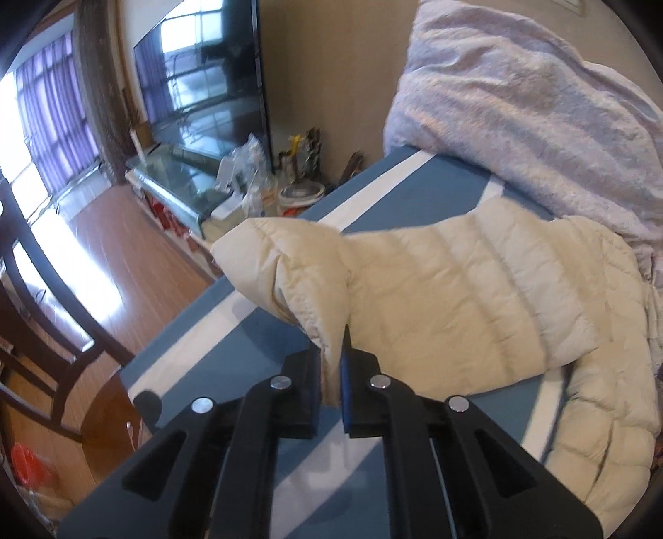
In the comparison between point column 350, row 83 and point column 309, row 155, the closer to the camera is point column 350, row 83.
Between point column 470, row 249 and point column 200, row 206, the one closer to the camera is point column 470, row 249.
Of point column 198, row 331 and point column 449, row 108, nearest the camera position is point column 198, row 331.
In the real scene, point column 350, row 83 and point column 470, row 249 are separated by 61.5 centimetres, point to point.
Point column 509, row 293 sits 16.5 centimetres from the camera.
